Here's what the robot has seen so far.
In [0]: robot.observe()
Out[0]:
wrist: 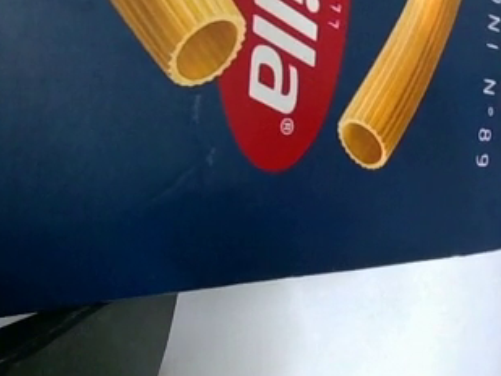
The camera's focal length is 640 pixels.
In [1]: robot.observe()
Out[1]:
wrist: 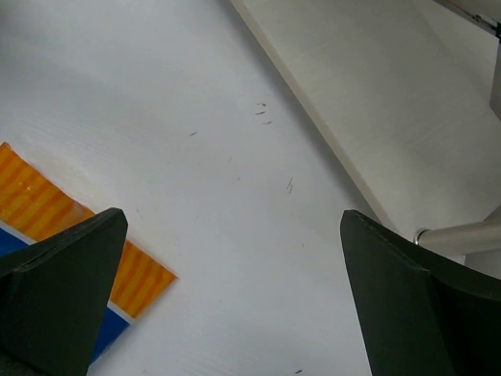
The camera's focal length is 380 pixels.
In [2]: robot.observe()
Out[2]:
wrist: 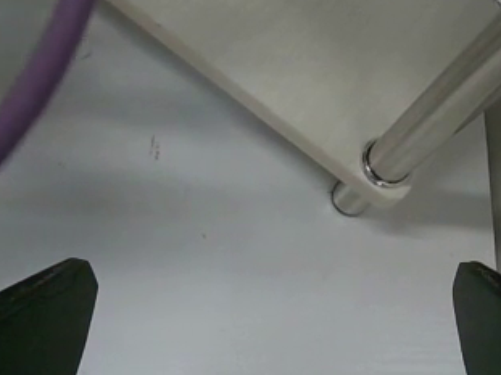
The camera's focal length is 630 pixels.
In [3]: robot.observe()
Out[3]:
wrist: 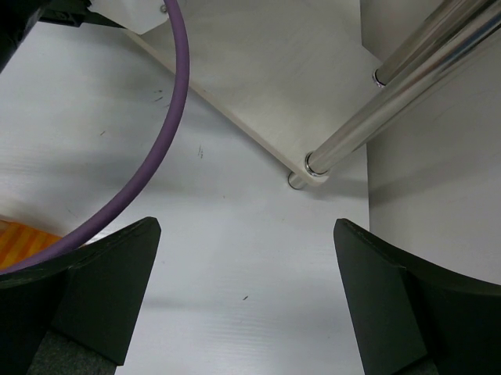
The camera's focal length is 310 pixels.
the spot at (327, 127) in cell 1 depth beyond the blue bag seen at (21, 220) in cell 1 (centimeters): 7.7
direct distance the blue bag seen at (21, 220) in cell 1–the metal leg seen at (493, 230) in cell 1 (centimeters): 35.5
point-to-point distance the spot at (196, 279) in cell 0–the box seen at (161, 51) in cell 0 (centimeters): 4.1
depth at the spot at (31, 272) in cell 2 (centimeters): 36.4
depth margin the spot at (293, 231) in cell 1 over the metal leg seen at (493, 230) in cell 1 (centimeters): 11.7
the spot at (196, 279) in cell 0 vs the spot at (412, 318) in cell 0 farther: spot at (412, 318) in cell 0
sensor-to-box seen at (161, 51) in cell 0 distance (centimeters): 10.9
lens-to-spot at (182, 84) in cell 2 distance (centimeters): 41.5
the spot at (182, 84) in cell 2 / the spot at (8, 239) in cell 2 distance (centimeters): 14.2
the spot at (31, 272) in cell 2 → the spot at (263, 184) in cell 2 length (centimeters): 14.6
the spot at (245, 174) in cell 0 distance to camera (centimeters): 12.2
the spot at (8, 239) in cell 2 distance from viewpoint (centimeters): 36.7
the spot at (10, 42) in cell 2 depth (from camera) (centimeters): 40.3
